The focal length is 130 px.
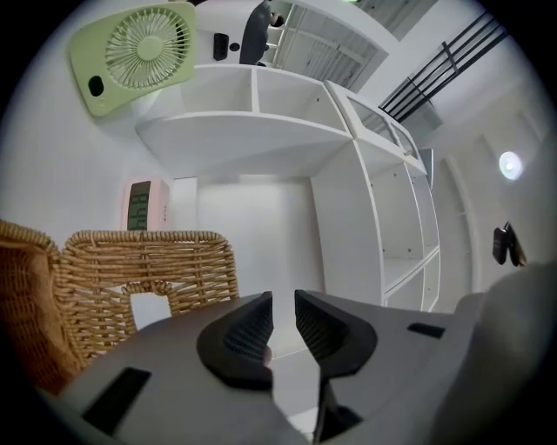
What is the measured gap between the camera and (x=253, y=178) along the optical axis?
19.30 inches

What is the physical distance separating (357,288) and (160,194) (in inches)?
19.08

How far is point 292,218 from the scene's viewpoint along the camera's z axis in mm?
496

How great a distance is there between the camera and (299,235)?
0.488 meters

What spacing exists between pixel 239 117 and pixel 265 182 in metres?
0.303

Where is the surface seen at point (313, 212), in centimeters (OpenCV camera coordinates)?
(14.0, -4.2, 52.4)

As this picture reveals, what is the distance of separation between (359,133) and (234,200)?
1.447 ft

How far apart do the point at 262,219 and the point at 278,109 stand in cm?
43.1

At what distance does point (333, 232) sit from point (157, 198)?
0.442 metres

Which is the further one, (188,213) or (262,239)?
(262,239)

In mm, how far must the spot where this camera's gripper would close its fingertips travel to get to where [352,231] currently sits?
284

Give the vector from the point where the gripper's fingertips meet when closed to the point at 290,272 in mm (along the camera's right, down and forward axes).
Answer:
(31, 124, 339)

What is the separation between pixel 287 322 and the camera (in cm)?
40.4

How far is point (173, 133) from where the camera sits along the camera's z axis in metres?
0.190

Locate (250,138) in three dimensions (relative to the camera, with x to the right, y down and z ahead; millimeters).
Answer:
(-64, -187, 258)

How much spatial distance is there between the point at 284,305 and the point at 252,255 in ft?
0.694

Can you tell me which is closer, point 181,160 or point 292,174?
point 181,160

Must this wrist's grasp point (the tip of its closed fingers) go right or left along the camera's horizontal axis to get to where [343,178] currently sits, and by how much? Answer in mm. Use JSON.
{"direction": "right", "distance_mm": 171}

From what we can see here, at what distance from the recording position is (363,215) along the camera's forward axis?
0.285 m

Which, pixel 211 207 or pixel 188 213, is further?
pixel 211 207

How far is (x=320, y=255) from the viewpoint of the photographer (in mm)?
489

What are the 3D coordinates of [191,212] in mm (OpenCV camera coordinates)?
(-263, -31, 348)

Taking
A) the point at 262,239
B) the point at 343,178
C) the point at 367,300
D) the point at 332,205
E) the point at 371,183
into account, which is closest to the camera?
the point at 367,300

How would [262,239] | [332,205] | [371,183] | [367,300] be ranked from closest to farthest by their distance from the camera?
[367,300], [332,205], [262,239], [371,183]

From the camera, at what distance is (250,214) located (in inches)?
18.03

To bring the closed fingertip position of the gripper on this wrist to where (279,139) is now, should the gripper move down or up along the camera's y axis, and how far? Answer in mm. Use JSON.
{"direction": "up", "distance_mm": 247}

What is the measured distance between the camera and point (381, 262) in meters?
0.242
